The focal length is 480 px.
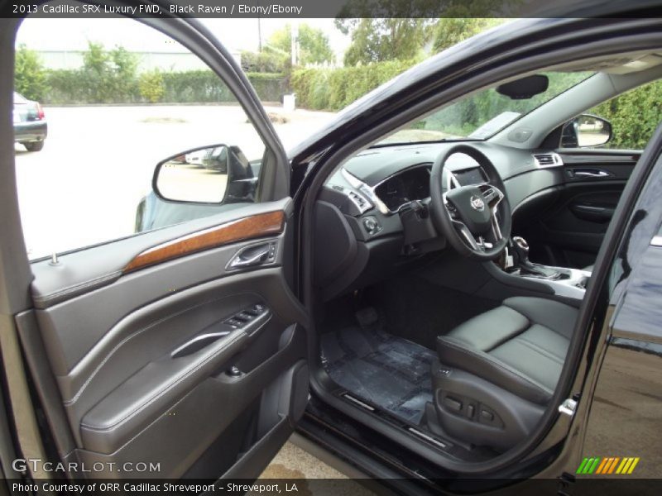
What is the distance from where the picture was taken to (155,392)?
1149 mm

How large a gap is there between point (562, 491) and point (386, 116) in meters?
1.18

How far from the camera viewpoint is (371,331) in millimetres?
2666

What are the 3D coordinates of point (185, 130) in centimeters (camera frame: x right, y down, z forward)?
(-42, -34, 138)

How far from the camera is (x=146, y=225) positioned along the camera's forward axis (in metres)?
1.27

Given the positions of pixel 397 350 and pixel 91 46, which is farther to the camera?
pixel 397 350

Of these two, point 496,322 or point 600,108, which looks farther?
point 600,108

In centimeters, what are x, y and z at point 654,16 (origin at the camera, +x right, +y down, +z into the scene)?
(70, -50, 103)

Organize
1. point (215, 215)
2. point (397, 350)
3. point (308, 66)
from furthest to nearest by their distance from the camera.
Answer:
point (308, 66), point (397, 350), point (215, 215)

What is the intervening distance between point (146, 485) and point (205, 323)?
43cm

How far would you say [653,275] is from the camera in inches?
40.6

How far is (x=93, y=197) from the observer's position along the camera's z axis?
1158mm

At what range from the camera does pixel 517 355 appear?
5.47 feet

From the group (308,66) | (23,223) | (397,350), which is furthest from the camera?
(308,66)

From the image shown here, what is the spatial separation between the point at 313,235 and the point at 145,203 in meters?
0.71

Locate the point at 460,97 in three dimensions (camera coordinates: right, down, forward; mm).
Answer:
(392, -455, 1439)

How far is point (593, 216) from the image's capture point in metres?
3.24

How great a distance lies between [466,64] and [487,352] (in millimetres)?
967

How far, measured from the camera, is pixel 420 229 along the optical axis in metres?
2.30

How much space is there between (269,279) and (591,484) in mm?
1051

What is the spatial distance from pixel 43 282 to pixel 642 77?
8.81 ft

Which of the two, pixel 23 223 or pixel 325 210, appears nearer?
pixel 23 223

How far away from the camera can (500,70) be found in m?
1.29
